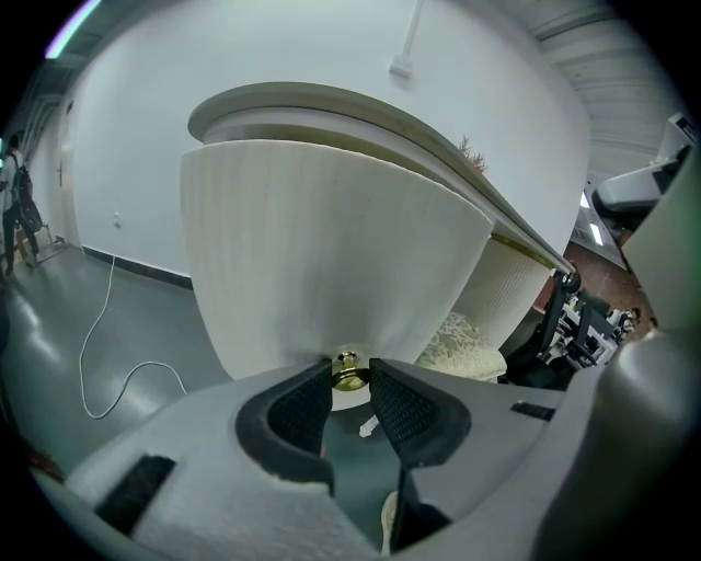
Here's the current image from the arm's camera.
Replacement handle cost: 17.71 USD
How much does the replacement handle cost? The replacement handle costs 17.71 USD.
depth of point (414, 371) The depth is 79 mm.
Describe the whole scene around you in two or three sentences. My gripper is in front of a pale furniture piece with a ribbed front and a rounded top, and its dark jaws are at a gold-coloured knob. Behind it is a plain white wall, and a white cable lies on the grey-green floor to the left. A person stands at the far left, and some machinery is visible on the right.
Tell me whether the brass knob at pixel (348, 370) is closer to the camera than point (314, 197). No
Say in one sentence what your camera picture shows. A gripper with dark, textured finger pads is at a small shiny gold-coloured knob on a pale, ribbed piece of furniture in a white-walled room.
How far is point (353, 225) from where the picture was taken? Roughly 71 mm.
What distance is point (302, 352) from the camera at? About 99 mm from the camera.
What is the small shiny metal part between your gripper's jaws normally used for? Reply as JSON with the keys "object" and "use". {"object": "knob", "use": "pulling open or closing a drawer or door"}
